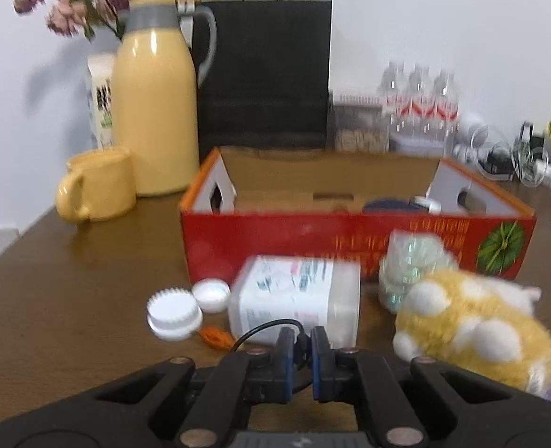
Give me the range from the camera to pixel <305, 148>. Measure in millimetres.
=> Pixel <305, 148> sits about 645 millimetres away.
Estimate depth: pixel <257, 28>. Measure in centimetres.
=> I'd say 56.7 centimetres.
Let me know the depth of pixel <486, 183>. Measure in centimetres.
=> That's 36.4 centimetres.
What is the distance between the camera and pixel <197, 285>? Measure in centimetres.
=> 27.8 centimetres, roughly.
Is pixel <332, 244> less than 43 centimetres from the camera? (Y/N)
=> Y
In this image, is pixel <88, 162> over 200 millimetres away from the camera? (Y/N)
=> Y
